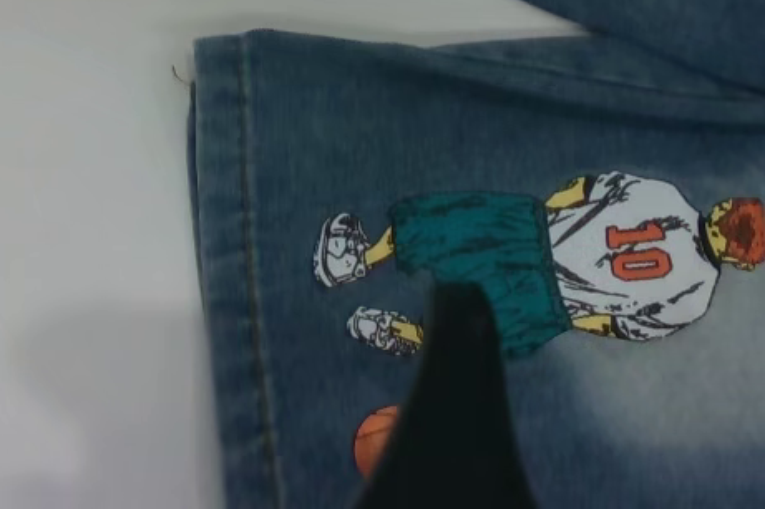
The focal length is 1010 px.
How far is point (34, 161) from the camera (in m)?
0.333
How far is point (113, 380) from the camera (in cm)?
31.7
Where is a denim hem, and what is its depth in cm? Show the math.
Location: (223, 110)
Edges: (203, 275), (256, 271)
Apparent size = sqrt((256 - 203)^2 + (275 - 271)^2) = 53 px
True size ≈ 1.7 cm
Distance = focal length * true size / apparent size = 1010 * 1.7 / 53 = 32.4 cm
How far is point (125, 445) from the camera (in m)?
0.312
